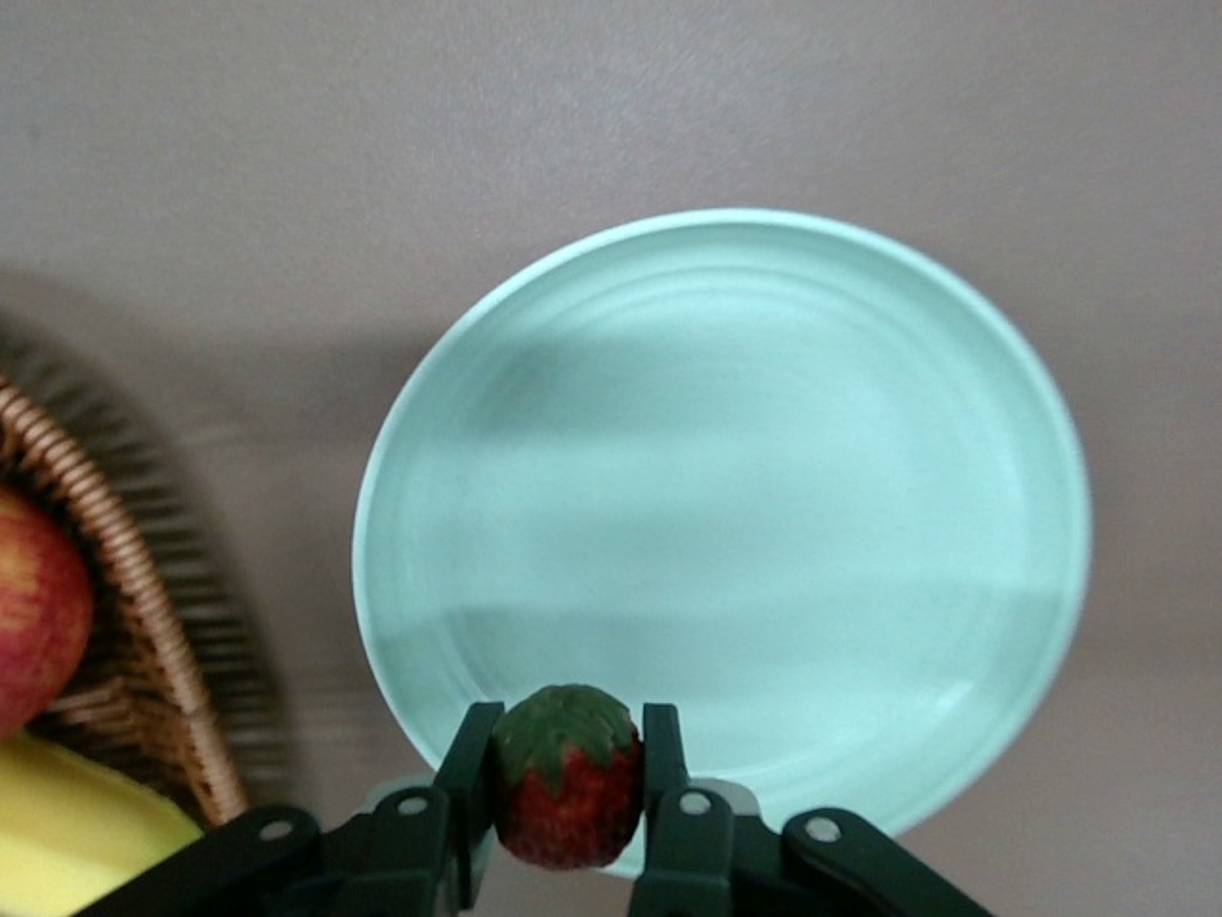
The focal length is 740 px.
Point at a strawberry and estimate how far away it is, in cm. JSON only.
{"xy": [566, 780], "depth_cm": 13.2}
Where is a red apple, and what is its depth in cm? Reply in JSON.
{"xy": [29, 612], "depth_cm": 17.6}
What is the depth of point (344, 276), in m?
0.200
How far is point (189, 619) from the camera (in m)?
0.228
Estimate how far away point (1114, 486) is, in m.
0.223
